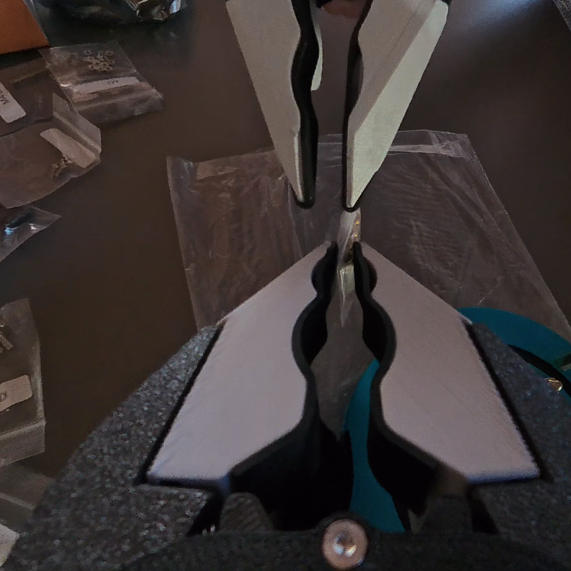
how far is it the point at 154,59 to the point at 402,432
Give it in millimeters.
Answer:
261
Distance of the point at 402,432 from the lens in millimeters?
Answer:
68
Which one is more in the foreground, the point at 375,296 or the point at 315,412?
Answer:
point at 315,412
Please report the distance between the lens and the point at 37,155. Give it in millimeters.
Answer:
220
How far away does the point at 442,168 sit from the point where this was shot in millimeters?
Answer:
223
